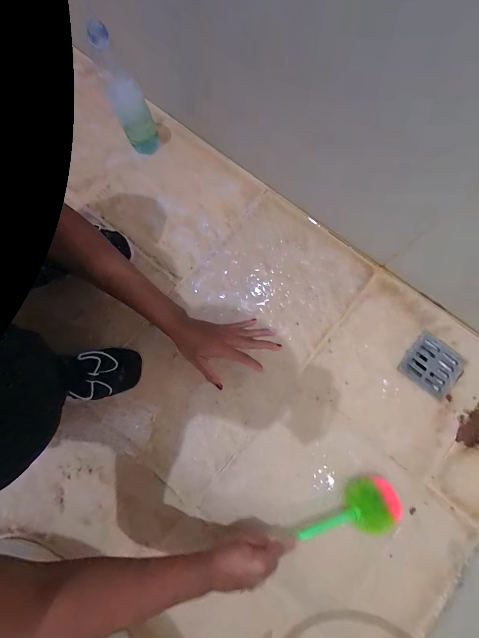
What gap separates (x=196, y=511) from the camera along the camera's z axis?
0.493 m

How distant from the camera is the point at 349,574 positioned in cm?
47.7

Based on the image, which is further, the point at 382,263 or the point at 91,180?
the point at 91,180

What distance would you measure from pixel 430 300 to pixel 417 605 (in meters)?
0.532

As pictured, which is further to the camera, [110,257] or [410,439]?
[410,439]

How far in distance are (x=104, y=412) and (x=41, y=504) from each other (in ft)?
0.614

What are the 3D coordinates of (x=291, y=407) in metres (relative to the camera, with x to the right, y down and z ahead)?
(0.099, 0.167, 0.523)

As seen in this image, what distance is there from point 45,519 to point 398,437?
0.659 meters

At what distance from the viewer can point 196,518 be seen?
0.489 m

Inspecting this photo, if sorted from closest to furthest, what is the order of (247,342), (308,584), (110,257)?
1. (110,257)
2. (247,342)
3. (308,584)

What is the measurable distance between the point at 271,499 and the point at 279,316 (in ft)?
1.101

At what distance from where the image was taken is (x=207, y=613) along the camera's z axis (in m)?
0.478

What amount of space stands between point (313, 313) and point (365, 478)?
0.302 meters

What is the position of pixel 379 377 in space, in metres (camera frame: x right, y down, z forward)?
(0.273, 0.115, 0.538)

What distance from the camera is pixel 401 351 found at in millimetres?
547

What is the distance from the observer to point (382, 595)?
46.4 centimetres

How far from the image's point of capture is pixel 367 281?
0.570m

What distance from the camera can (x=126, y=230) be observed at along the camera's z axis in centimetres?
60.2

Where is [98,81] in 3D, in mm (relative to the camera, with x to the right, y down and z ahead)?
(-345, -581, 674)

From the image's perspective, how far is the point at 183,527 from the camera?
0.485 m

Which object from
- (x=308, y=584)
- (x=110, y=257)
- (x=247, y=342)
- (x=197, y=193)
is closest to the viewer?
(x=110, y=257)

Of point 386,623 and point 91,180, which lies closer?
point 386,623

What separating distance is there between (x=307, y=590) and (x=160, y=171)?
34.52 inches
